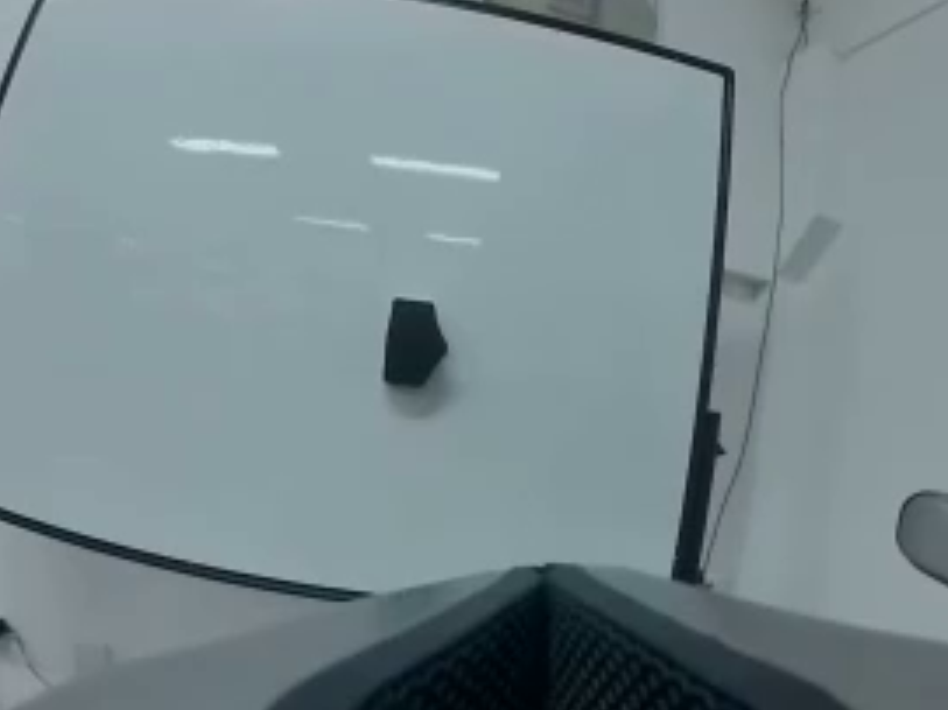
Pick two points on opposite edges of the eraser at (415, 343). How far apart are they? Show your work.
True size ≈ 11.7 cm
Edge pixels: (409, 393), (421, 303)
Size in the image = sqrt((421 - 409)^2 + (393 - 303)^2) = 91 px
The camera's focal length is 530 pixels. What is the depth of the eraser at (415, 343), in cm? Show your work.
Depth = focal length * true size / size in the image = 530 * 11.7 / 91 = 68.1 cm
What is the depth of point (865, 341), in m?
1.15
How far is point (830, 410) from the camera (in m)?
1.21
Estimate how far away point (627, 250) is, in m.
0.77
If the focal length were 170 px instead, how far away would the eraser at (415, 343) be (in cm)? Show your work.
Depth = focal length * true size / size in the image = 170 * 11.7 / 91 = 21.9 cm
